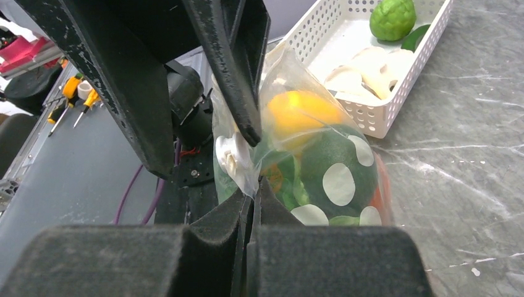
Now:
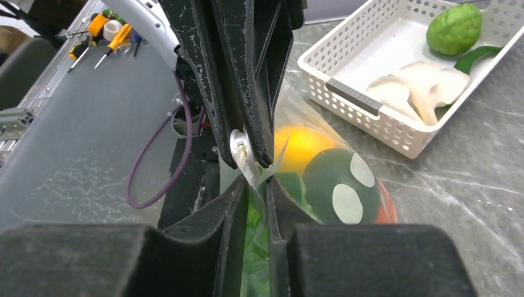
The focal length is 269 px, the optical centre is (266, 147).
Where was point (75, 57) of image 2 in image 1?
[54, 121]
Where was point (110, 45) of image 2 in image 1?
[85, 103]
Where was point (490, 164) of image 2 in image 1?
[455, 126]
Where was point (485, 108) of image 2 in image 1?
[438, 78]
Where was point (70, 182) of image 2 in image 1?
hidden
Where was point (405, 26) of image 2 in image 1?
[351, 25]
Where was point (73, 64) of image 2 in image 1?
[52, 128]
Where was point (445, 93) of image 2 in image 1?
[394, 70]
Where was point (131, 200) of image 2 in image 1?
hidden
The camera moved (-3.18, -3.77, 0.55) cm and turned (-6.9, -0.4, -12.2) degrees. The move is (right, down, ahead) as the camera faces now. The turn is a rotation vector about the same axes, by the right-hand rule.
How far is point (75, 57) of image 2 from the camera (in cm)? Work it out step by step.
In image 1: (54, 121)
Lens distortion: small
Corrected for the turn = (54, 121) rotated by (6.9, 0.4, 12.2) degrees = (65, 43)
Shift in y = 43 - 57 = -14 px
Pixels from centre = 43 - 147 = -104 px
Depth = (focal length * move down - pixels from centre * move ahead) / shift = (269 * (-3.77) - (-104) * 0.55) / (-14) = (-1014.13 - (-57.2)) / (-14) = -956.93 / (-14) = 68.4 cm
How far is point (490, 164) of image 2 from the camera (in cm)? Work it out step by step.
In image 1: (455, 126)
Lens distortion: small
Corrected for the turn = (455, 126) rotated by (6.9, 0.4, 12.2) degrees = (463, 135)
Shift in y = 135 - 164 = -29 px
Pixels from centre = 135 - 147 = -12 px
Depth = (focal length * move down - pixels from centre * move ahead) / shift = (269 * (-3.77) - (-12) * 0.55) / (-29) = (-1014.13 - (-6.6)) / (-29) = -1007.53 / (-29) = 34.7 cm
